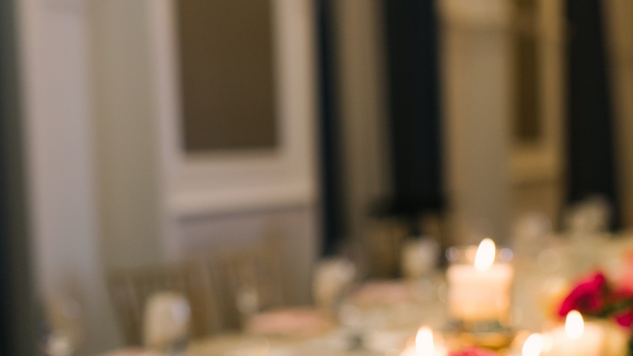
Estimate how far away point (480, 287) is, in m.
1.644
